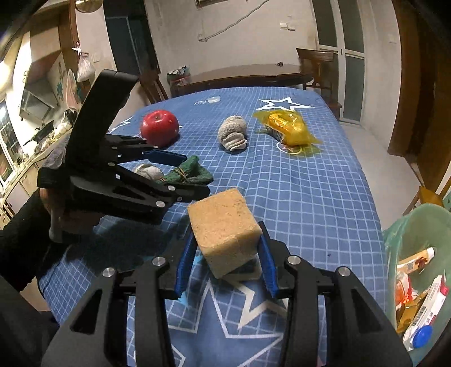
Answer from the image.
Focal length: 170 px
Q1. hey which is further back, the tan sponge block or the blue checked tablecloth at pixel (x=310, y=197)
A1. The blue checked tablecloth.

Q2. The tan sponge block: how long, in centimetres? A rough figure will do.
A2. close to 6 centimetres

